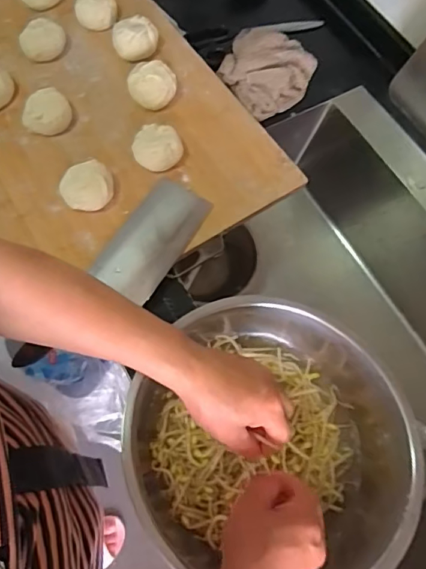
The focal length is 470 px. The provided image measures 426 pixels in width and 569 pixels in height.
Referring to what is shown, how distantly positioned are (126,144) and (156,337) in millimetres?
350

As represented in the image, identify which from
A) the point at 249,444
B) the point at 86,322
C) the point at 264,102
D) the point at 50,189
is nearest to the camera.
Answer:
the point at 86,322

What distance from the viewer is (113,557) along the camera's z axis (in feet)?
3.568

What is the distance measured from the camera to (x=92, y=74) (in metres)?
0.645

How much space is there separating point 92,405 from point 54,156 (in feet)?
1.080

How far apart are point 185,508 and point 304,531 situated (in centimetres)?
15.4

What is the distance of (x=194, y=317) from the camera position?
495 millimetres

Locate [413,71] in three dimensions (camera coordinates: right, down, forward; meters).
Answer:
(0.278, -0.307, 0.703)

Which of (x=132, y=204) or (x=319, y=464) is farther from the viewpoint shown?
(x=132, y=204)

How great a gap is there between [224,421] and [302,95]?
20.68 inches

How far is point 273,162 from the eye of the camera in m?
0.646

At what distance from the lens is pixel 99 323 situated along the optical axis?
1.176 feet

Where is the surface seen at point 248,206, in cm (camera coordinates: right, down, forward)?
(4.2, -10.5, 62.4)

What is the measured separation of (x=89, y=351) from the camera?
0.363 meters

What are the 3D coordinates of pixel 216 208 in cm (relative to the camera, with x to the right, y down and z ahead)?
(0.1, -10.1, 61.4)

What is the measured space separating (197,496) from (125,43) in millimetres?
593

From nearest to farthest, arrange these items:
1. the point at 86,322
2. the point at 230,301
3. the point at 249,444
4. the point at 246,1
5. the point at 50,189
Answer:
the point at 86,322
the point at 249,444
the point at 230,301
the point at 50,189
the point at 246,1

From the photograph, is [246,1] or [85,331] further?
[246,1]

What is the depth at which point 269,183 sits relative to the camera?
0.633m

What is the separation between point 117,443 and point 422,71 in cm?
66.0

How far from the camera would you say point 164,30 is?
27.45 inches

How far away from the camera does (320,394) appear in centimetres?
55.7
